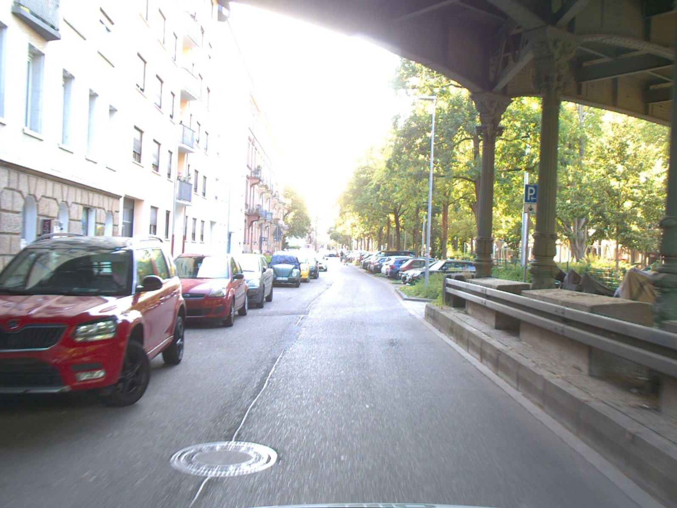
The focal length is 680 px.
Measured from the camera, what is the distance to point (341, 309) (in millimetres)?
19421

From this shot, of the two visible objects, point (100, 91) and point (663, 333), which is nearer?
point (663, 333)

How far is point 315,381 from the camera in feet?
26.9

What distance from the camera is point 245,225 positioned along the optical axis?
6867cm

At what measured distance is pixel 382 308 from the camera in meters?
19.9

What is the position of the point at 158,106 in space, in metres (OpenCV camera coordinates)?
(-8.00, -6.23, 30.35)

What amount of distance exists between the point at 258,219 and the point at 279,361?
6281 cm

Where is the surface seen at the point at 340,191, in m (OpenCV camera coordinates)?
(0.23, -5.51, 63.65)

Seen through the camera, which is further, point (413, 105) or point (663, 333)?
point (413, 105)

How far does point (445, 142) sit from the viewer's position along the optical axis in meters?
26.4

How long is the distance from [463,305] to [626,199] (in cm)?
1910

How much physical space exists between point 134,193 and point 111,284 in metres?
19.9

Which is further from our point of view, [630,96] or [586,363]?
[630,96]

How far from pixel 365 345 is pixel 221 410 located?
16.8 feet

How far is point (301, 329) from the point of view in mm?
14088

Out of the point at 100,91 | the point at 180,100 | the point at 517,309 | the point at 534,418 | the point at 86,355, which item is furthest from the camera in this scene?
the point at 180,100

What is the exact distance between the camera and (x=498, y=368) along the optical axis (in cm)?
898

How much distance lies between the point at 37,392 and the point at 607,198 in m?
28.4

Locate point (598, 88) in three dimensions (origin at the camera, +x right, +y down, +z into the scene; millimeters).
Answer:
(6379, -3883, 16713)

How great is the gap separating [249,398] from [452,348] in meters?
4.92

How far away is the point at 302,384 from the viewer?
8.04 metres

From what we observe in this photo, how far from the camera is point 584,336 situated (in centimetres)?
695

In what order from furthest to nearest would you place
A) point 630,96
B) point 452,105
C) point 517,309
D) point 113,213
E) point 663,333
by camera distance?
point 452,105 > point 113,213 > point 630,96 > point 517,309 > point 663,333
